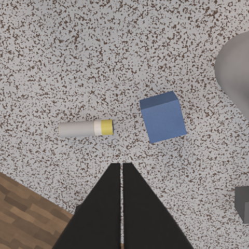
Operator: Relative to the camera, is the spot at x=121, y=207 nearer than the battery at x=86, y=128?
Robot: No.
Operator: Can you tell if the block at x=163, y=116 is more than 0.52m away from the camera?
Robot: No.
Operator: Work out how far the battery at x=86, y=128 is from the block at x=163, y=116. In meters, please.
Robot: About 0.071m, straight-line.
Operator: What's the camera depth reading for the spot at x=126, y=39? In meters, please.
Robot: 0.221m or so.
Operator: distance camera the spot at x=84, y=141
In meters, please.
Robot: Somewhere near 0.255m.
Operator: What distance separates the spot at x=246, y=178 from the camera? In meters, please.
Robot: Estimated at 0.265m.
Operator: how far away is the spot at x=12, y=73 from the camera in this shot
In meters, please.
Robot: About 0.232m from the camera.
